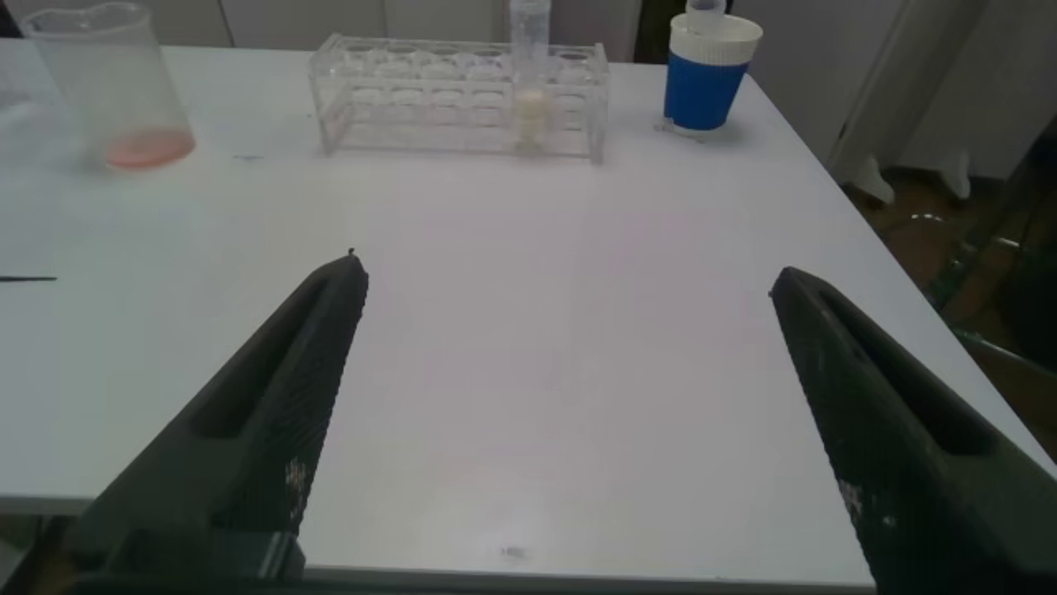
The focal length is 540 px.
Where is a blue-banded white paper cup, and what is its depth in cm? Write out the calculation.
Pixel: (710, 57)
Edge pixels: (669, 71), (741, 77)
Apparent span = √((741 − 669)² + (77 − 71)²) = 72 px
True span ≈ 6.2 cm
Depth = focal length × true span / apparent span = 540 × 6.2 / 72 = 46.5 cm
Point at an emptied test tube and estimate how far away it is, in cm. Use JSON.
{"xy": [537, 27], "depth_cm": 40.9}
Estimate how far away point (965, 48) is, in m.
1.529
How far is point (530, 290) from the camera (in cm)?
33.7
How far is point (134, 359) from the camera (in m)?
0.288
